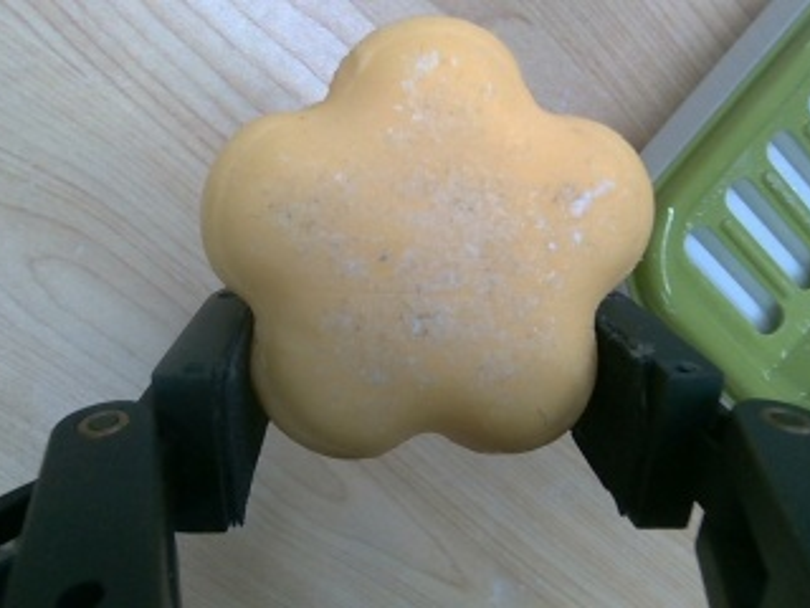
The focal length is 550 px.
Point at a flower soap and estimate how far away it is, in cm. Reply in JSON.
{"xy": [429, 239], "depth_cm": 7.0}
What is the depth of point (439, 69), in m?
0.07
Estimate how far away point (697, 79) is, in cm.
15.3
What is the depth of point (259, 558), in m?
0.16
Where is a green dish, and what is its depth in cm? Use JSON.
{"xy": [808, 254], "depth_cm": 16.0}
